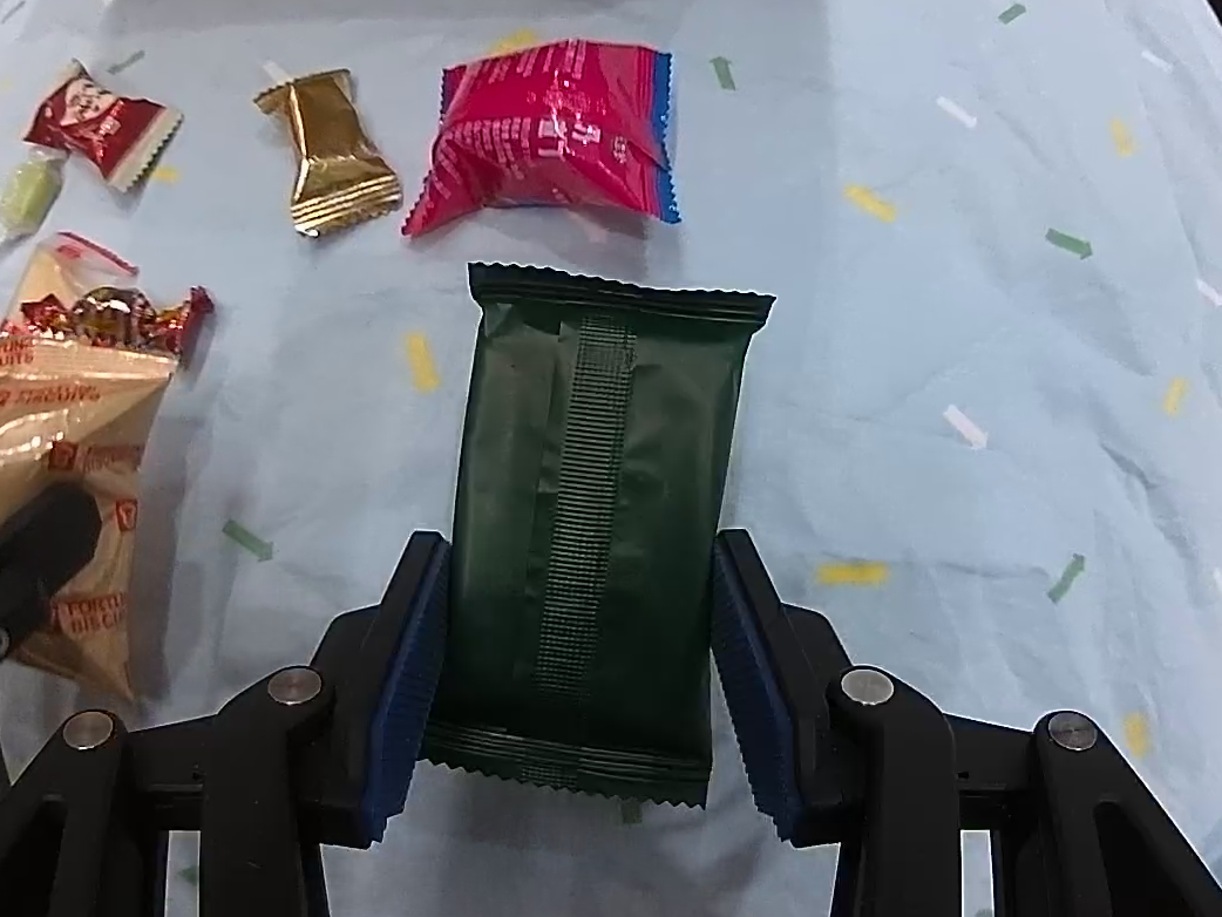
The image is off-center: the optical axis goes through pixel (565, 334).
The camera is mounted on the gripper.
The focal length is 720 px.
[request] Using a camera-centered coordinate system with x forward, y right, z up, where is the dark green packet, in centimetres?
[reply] 12.1, 0.4, -0.6
